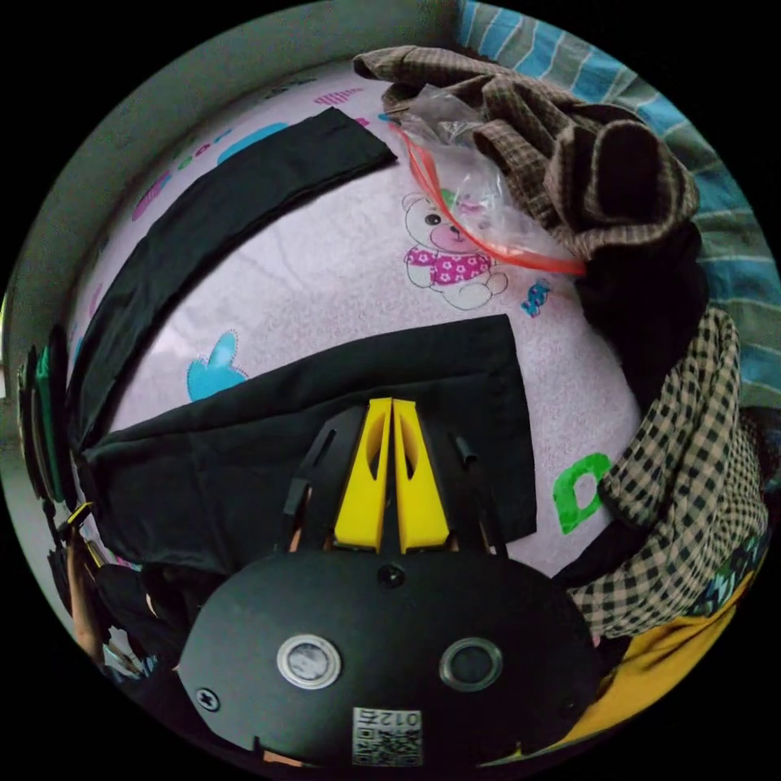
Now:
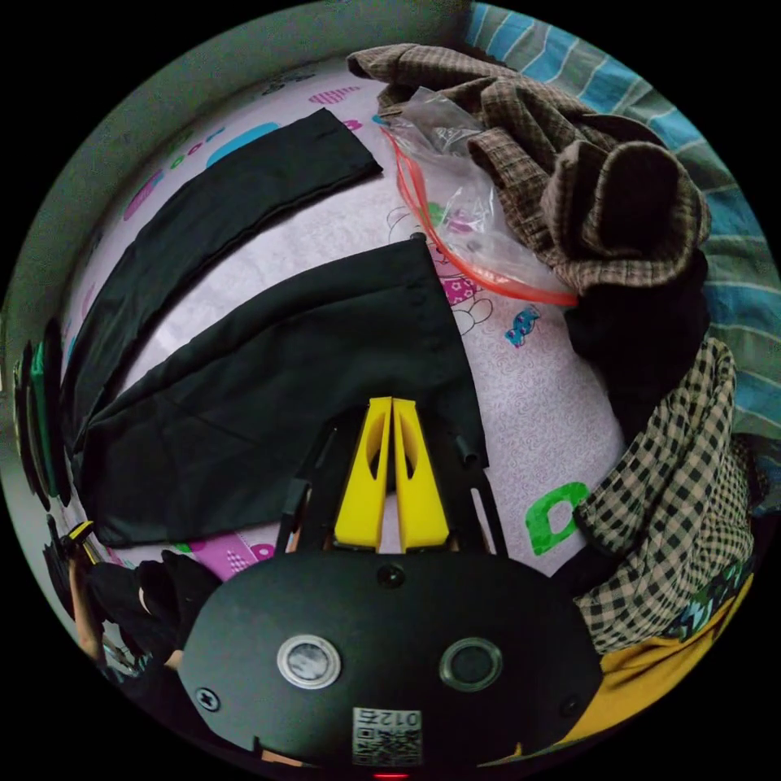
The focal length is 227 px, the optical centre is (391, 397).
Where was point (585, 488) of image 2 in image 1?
[607, 460]
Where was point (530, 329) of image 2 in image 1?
[543, 301]
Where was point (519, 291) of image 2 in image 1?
[531, 261]
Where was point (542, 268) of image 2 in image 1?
[550, 240]
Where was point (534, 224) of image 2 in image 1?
[539, 203]
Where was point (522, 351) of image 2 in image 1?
[538, 321]
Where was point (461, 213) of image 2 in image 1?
[471, 197]
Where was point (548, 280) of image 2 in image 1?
[557, 250]
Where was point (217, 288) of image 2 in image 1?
[239, 268]
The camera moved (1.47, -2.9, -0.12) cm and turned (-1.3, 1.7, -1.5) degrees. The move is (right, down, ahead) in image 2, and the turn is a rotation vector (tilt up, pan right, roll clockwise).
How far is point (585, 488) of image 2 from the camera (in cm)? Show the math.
Same point in image 1: (607, 460)
Lens distortion: too large to triangulate
Estimated depth ≈ 18.1 cm
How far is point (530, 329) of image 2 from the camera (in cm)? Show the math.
Same point in image 1: (543, 301)
Lens distortion: too large to triangulate
Estimated depth ≈ 17.4 cm
